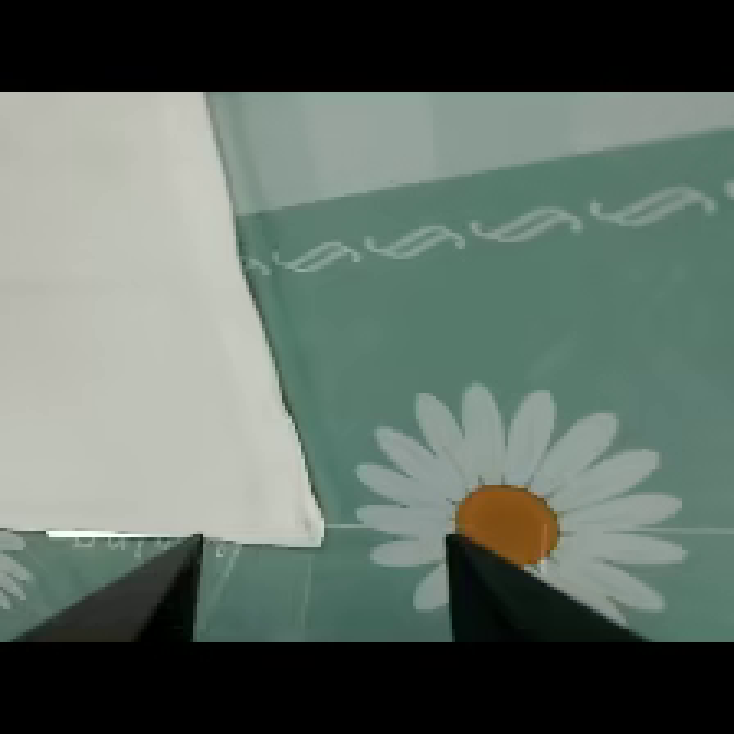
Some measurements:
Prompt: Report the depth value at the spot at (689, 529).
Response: 266 millimeters.

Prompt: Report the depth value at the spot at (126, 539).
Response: 374 millimeters.

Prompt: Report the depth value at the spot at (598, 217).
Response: 229 millimeters.

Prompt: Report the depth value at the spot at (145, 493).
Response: 355 millimeters.

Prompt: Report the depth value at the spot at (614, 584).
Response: 288 millimeters.

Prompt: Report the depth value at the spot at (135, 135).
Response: 270 millimeters.

